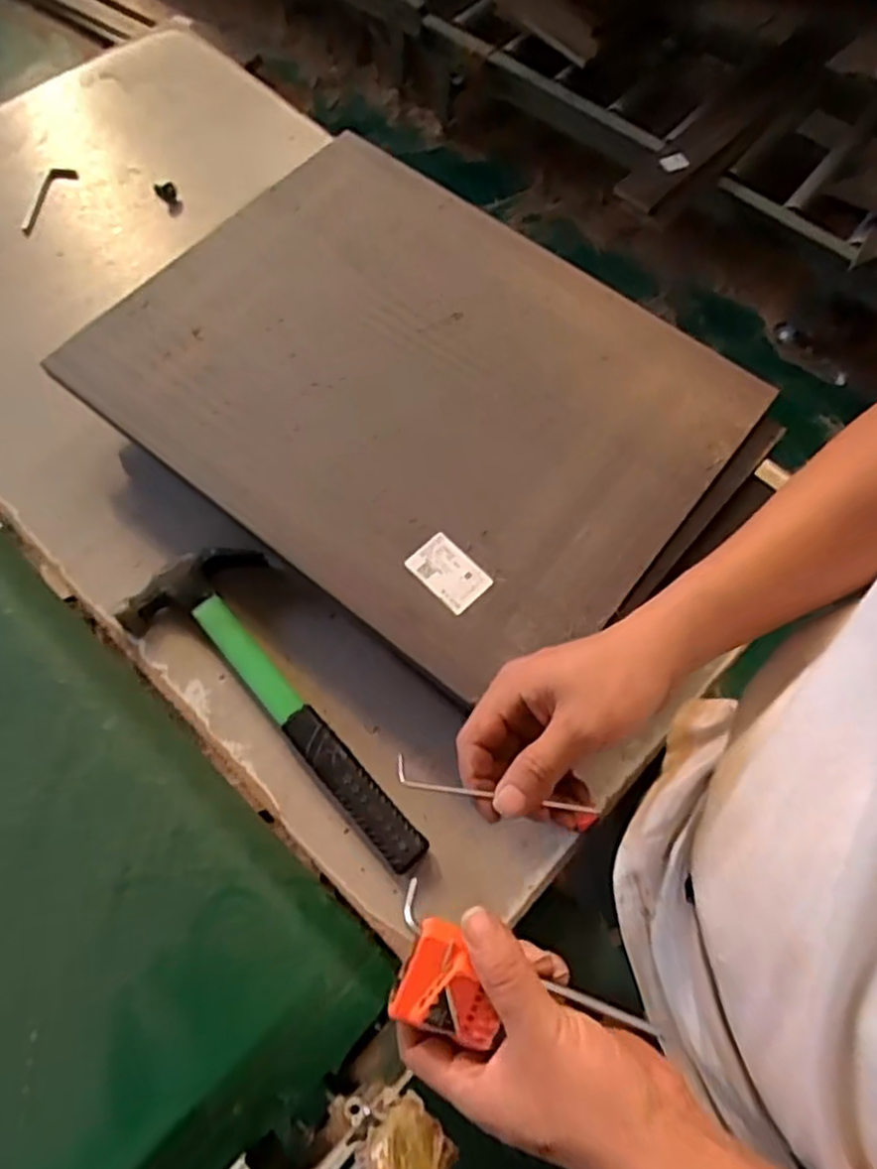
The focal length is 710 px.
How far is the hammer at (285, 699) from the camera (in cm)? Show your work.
Opposite edges: (141, 590), (428, 851)
Physical size across the view ≈ 31.9 cm
Size in the image = √((428 - 141)² + (851 - 590)²) = 388 px
Distance = focal length · physical size / size in the image = 710 · 31.9 / 388 = 58.4 cm
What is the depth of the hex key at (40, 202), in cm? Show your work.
Opposite edges: (75, 170), (21, 231)
Physical size across the view ≈ 9.3 cm
Size in the image = √((75 - 21)² + (231 - 170)²) = 81 px
Distance = focal length · physical size / size in the image = 710 · 9.3 / 81 = 81.5 cm
